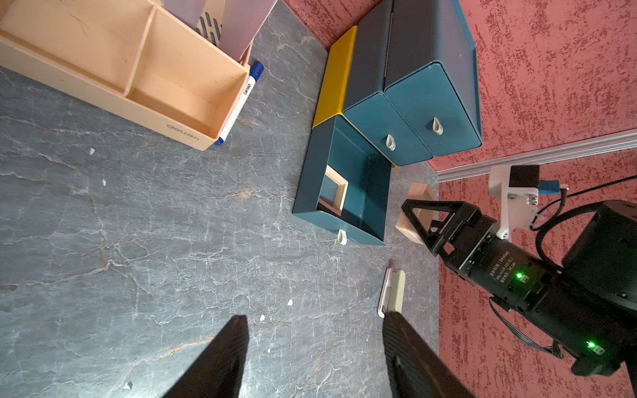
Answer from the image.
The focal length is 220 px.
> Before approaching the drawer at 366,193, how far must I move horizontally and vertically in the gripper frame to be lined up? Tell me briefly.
You'd move 113 millimeters to the right and 133 millimeters down.
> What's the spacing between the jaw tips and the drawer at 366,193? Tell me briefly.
Approximately 430 millimeters.
